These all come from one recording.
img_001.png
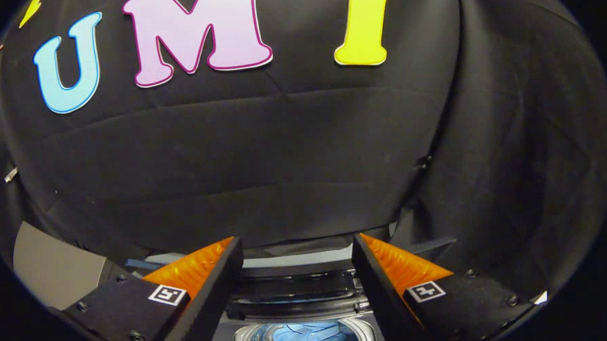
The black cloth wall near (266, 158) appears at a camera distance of 63.3 centimeters.
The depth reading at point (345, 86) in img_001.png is 53.9 centimeters.
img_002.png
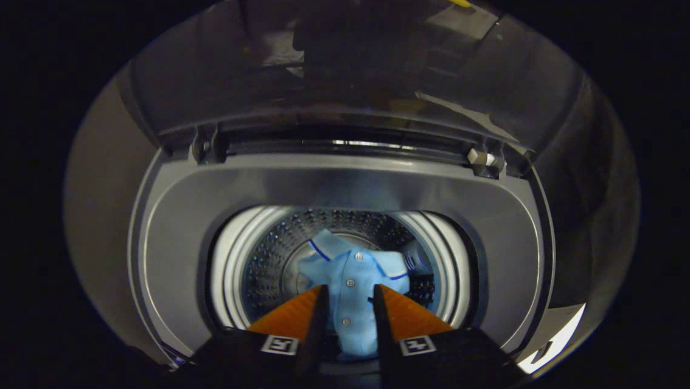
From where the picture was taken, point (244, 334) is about 5.8 centimeters away.
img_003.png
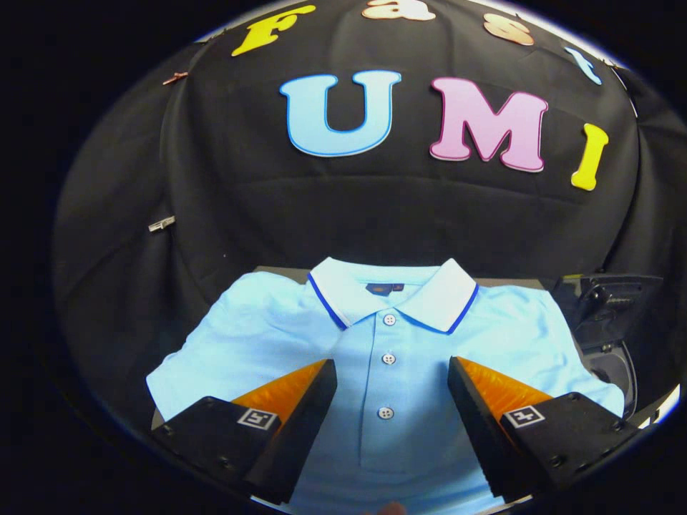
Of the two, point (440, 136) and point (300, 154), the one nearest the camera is point (440, 136).
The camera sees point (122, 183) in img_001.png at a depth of 57.1 centimeters.
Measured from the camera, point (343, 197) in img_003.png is 66.0 centimeters away.
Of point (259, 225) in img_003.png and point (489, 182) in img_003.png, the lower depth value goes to point (489, 182) in img_003.png.
